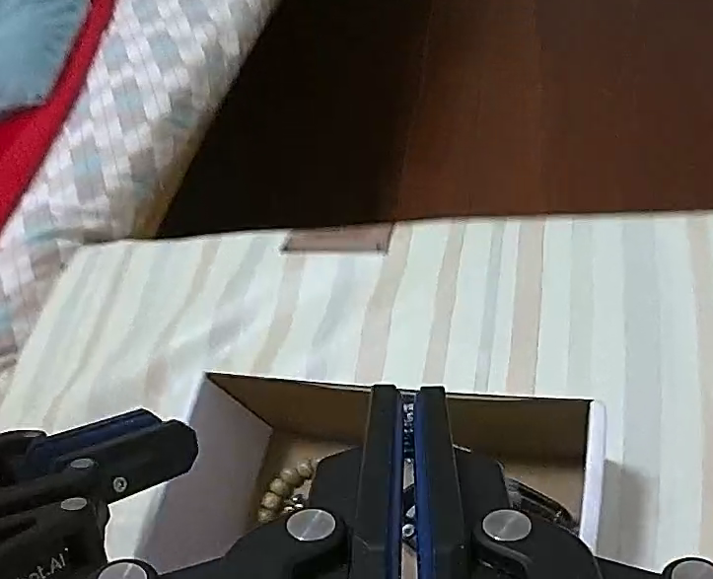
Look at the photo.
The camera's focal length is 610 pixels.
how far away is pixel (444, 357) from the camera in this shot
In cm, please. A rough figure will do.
32
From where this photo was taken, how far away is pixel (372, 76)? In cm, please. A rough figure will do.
125
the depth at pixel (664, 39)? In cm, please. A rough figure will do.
102
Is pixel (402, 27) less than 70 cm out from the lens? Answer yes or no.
no
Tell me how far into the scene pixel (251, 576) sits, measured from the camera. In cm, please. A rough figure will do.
7
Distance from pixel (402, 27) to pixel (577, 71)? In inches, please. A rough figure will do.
18
